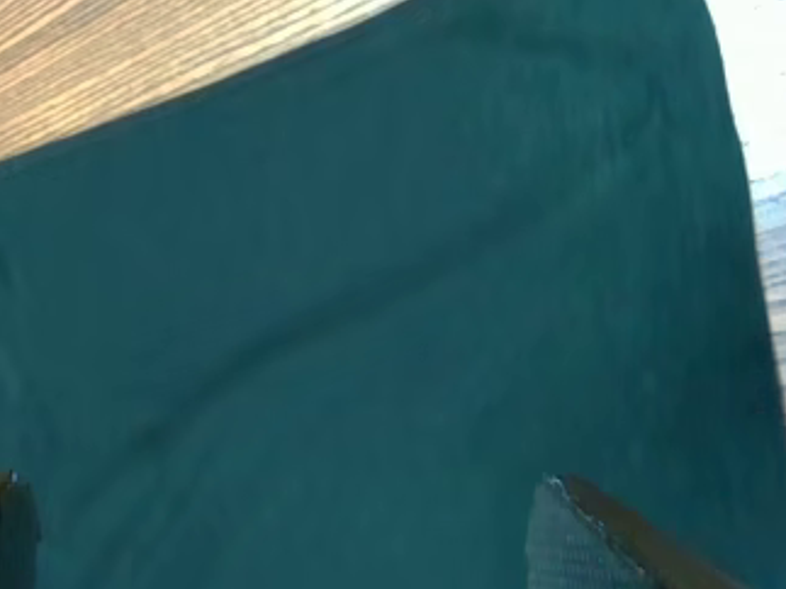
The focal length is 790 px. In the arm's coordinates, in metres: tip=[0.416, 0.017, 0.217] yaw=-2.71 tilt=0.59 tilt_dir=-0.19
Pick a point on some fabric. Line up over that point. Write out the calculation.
Fabric: pixel (354, 293)
Going straight down, the gripper lands at: (577, 269)
Gap right in the image ~ -0.089 m
Gap up in the image ~ -0.017 m
Image right, in the arm's axes = (cos(yaw), sin(yaw)) = (cos(-2.71), sin(-2.71)) = (-0.908, -0.418)
Image up, in the arm's axes = (-sin(yaw), cos(yaw)) = (0.418, -0.908)
Move = gap right * image right + gap up * image up = -0.089 * (-0.908, -0.418) + (-0.017) * (0.418, -0.908) = (0.074, 0.053) m
Goal = tip + move = (0.416, 0.017) + (0.074, 0.053) = (0.490, 0.070) m
Distance to move = sqrt(0.074**2 + 0.053**2) = 0.091 m
Lined up to begin with (within 0.02 m)? 0.091 >= 0.02, so no
